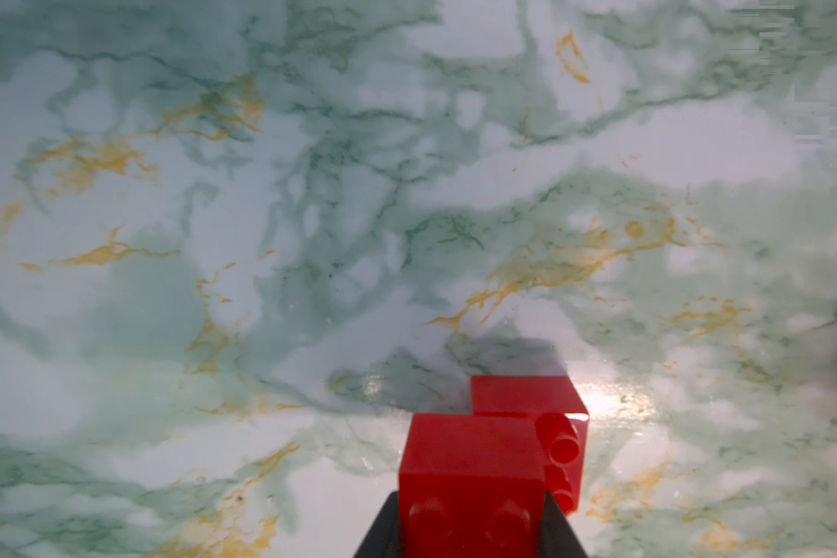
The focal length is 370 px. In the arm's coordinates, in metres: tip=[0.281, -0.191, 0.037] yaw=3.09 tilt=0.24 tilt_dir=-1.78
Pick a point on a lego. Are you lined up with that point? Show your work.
Lego: at (472, 480)
Going straight down, the gripper lands at: (462, 510)
Gap right in the picture ≈ 0.002 m
Gap up in the picture ≈ 0.019 m
Picture right, in the arm's axes = (cos(yaw), sin(yaw)) = (cos(3.09), sin(3.09)) = (-0.999, 0.052)
Picture up, in the arm's axes = (-sin(yaw), cos(yaw)) = (-0.052, -0.999)
Move = gap right × picture right + gap up × picture up = 0.002 × (-0.999, 0.052) + 0.019 × (-0.052, -0.999) = (-0.003, -0.019) m
Target = tip + move = (0.281, -0.191) + (-0.003, -0.019) = (0.278, -0.210) m
Length of the move = √((-0.003)² + (-0.019)²) = 0.019 m
Lined up (within 0.02 m)? 0.019 < 0.02, so yes
